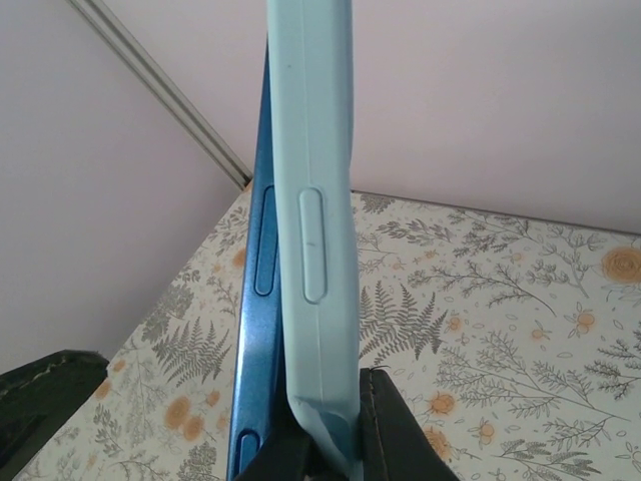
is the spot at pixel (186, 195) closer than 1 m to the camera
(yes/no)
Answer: Yes.
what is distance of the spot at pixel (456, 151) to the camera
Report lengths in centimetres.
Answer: About 45.2 cm.
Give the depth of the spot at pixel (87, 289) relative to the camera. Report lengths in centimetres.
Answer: Its depth is about 69.4 cm.
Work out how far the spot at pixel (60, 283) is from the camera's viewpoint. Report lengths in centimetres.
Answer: I'd say 66.6 cm.
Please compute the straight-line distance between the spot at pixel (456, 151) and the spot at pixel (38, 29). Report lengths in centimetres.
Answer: ~57.0 cm
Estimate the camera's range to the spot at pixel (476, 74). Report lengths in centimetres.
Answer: 35.8 cm or so.
